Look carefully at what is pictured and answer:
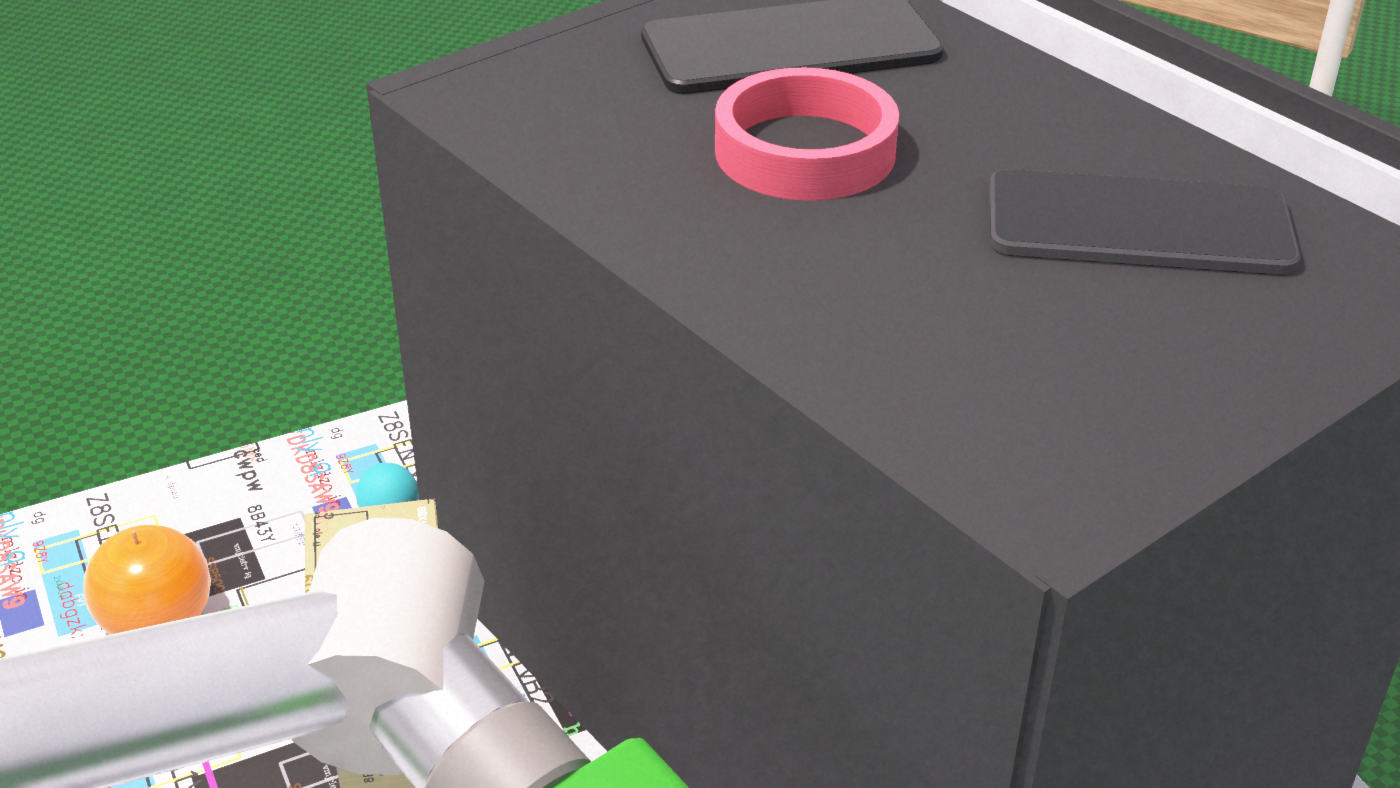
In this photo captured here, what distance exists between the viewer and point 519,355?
3.055 feet

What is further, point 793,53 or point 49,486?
point 49,486

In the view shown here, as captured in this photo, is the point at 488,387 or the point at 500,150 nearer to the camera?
the point at 500,150

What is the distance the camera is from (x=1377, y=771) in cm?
192.1

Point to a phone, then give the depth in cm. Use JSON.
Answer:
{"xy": [788, 41], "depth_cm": 98.1}

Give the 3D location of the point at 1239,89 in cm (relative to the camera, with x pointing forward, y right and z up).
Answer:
(102.4, 31.5, 17.8)

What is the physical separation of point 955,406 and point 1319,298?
7.61 inches

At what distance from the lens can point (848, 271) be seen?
81.7cm

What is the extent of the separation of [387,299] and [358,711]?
1.903 m

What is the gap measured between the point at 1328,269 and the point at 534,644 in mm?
518

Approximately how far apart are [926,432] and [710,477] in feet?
0.431

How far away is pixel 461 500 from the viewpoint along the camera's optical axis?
3.539 feet

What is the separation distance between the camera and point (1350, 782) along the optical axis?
1.021m

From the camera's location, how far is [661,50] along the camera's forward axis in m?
0.972

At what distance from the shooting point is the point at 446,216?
0.935m

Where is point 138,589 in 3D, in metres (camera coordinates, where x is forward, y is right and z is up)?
(1.075, -0.345, -0.120)

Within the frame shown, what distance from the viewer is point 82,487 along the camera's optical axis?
2.279 m

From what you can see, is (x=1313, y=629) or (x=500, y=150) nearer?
(x=1313, y=629)
